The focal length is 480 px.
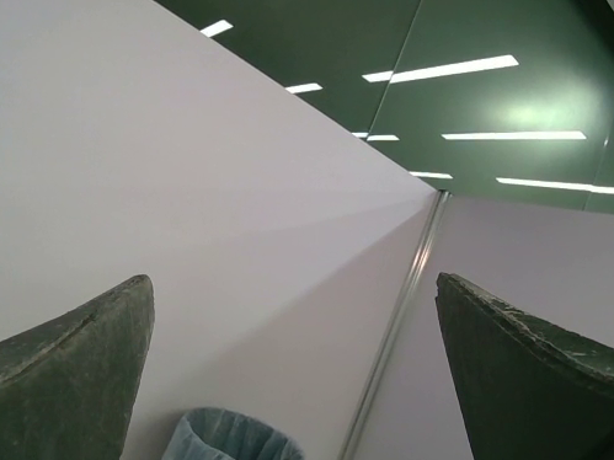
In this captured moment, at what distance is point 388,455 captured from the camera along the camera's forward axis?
1167mm

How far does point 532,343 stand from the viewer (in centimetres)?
9.2

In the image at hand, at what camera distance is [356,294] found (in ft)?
3.909

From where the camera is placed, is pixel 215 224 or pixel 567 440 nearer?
pixel 567 440

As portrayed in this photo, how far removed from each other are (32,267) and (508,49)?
5.681 feet

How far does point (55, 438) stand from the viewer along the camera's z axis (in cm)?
8.9

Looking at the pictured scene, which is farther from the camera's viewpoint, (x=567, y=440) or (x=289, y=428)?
(x=289, y=428)

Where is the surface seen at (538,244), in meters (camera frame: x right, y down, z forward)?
(0.529, 0.032, 1.096)

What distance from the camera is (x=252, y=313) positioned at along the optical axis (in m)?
1.027

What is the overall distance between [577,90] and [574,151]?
271 millimetres

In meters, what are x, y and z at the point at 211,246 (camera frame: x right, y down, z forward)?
(-0.190, 0.033, 0.945)

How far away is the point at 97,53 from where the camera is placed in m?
0.773

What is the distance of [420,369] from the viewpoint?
1.185 metres

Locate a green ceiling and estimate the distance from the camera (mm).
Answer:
(396, 5), 1428 mm

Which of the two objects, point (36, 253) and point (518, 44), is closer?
point (36, 253)

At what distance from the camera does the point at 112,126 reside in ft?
2.643

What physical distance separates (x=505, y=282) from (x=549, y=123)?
1209 millimetres

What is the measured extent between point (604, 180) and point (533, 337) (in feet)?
8.970
